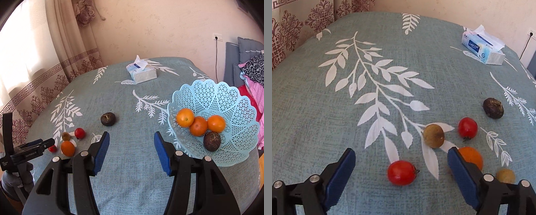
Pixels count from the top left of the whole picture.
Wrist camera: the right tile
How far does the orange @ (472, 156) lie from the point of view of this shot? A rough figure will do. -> 5 inches
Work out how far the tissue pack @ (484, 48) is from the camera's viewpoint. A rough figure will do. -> 13 inches
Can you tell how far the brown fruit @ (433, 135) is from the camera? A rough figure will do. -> 6 inches
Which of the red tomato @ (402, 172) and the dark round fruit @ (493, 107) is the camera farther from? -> The dark round fruit
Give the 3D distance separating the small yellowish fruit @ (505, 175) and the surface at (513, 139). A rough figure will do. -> 4 inches
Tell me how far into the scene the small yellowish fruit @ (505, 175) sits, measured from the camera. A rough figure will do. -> 5 inches
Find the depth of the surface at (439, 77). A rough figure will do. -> 10 inches
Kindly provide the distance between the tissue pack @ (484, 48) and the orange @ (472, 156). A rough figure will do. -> 13 inches
